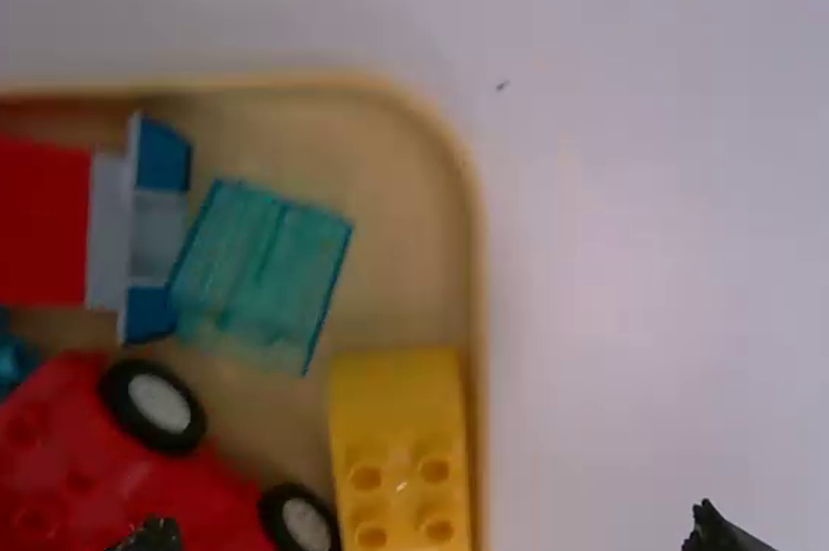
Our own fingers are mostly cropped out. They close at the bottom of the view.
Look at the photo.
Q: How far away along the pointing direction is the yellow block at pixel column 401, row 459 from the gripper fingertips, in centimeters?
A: 4.4 centimeters.
